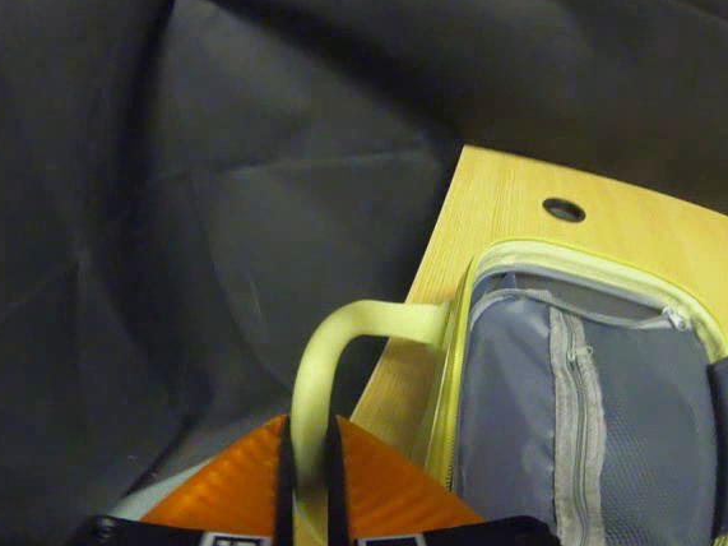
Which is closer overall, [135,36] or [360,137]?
[135,36]

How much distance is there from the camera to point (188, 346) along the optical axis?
735 millimetres

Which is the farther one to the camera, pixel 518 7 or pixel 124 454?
pixel 124 454

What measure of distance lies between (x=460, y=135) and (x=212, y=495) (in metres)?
0.618

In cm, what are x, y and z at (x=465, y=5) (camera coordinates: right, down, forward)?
(14.7, -38.6, 41.0)

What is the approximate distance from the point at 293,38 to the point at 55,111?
13.75 inches

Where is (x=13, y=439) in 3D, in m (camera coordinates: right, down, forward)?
(-0.531, 0.311, 0.408)

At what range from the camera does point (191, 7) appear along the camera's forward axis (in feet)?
1.438

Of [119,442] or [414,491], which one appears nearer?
[414,491]

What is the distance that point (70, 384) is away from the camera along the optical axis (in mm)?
508

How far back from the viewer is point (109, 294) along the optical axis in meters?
0.535

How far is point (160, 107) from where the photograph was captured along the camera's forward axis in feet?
1.624

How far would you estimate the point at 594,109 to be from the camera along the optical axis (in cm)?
46.9

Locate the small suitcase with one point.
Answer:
(593, 430)

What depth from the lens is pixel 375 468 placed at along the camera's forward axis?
0.363 feet

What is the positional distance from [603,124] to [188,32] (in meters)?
0.622

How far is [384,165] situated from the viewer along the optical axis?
0.611 m

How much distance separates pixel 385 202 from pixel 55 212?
48.8 centimetres
